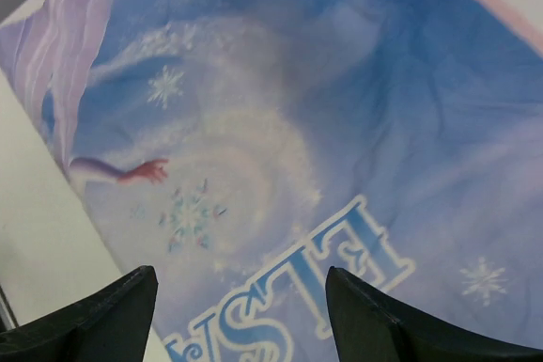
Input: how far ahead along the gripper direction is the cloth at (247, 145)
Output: That'd be 19.2 cm.
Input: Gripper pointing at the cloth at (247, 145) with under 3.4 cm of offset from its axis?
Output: no
